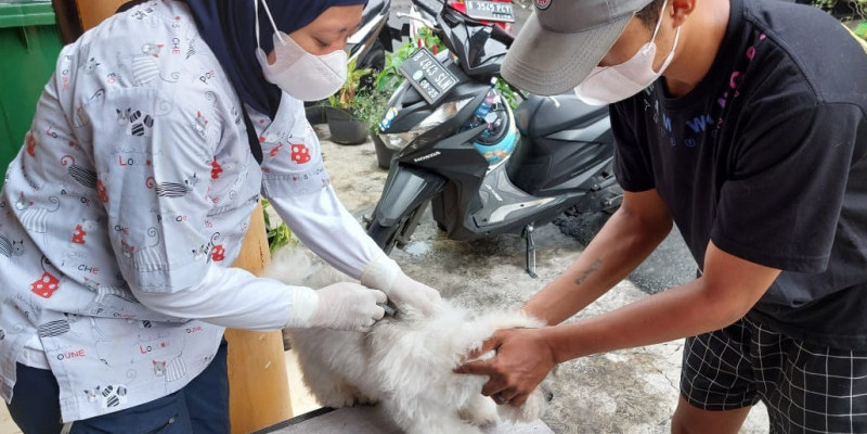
Question: So how long's the cap brim located at [556, 55], in meters?
Answer: About 0.20 meters

Question: how far the motorcycle seat located at [555, 114] from the cap brim located at [556, 55]
Give it in meters.
Answer: About 1.85 meters

Question: Which one is more distant from the lens: the motorcycle license plate located at [428, 75] or the cap brim located at [556, 55]?
Answer: The motorcycle license plate

Question: Checking: how far is the motorcycle seat located at [555, 114] from my camera right now, in meters?
Answer: About 3.11 meters

